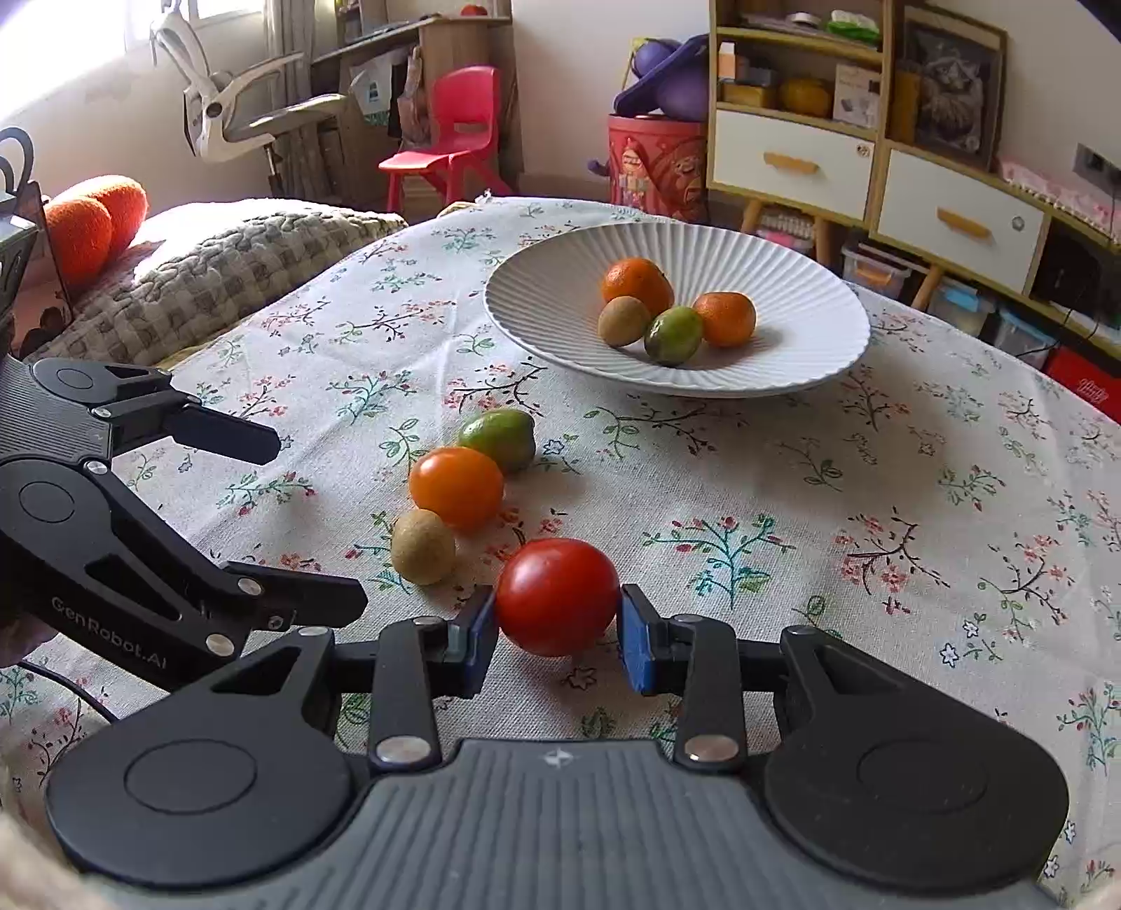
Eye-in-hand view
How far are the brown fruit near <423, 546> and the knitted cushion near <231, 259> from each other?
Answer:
38.2 centimetres
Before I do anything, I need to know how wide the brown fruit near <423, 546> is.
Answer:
2.3 centimetres
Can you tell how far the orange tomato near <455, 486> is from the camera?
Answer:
18.8 centimetres
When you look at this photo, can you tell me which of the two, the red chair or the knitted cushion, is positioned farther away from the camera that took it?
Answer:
The red chair
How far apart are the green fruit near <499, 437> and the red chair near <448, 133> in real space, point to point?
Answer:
151.4 centimetres
